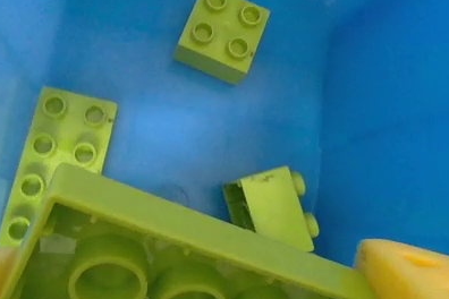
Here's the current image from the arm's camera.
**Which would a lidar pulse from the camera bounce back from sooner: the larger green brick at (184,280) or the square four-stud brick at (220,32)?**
The larger green brick

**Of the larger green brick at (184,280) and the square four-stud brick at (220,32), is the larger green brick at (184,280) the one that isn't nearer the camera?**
No

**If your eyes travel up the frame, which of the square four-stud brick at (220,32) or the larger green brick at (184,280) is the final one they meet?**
The square four-stud brick

